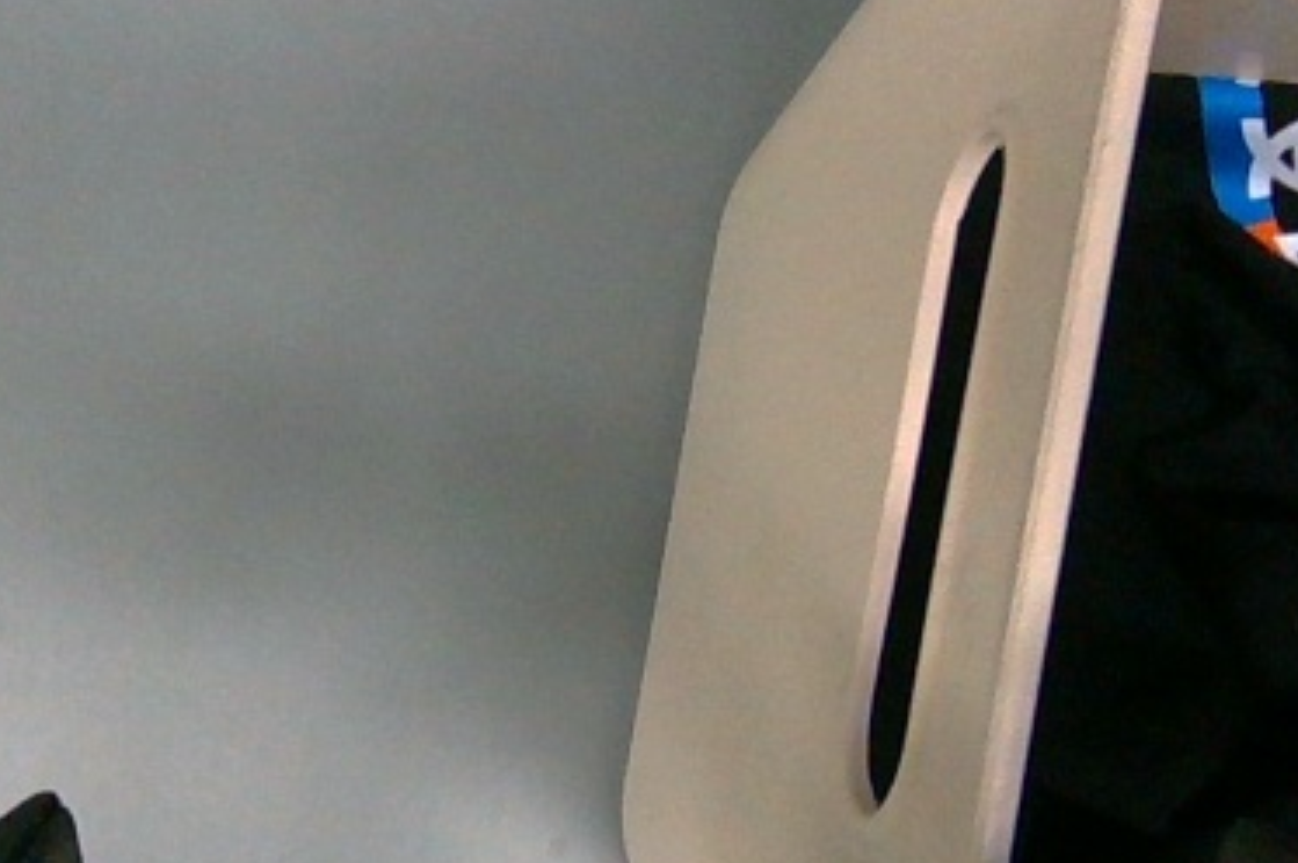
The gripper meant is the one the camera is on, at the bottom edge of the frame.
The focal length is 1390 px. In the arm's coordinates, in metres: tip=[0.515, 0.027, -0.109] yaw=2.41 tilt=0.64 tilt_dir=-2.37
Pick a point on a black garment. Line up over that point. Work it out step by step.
Black garment: pixel (1278, 648)
Going straight down, the gripper lands at: (479, 783)
Error right in the picture ≈ 0.176 m
Error up in the picture ≈ 0.034 m
Picture right, in the arm's axes = (cos(yaw), sin(yaw)) = (cos(2.41), sin(2.41)) = (-0.744, 0.668)
Picture up, in the arm's axes = (-sin(yaw), cos(yaw)) = (-0.668, -0.744)
Move = error right * picture right + error up * picture up = 0.176 * (-0.744, 0.668) + 0.034 * (-0.668, -0.744) = (-0.154, 0.092) m
Goal = tip + move = (0.515, 0.027) + (-0.154, 0.092) = (0.361, 0.119) m
Length of the move = sqrt((-0.154)^2 + 0.092^2) = 0.179 m
Lined up before moving (within 0.02 m)? 0.179 >= 0.02, so no
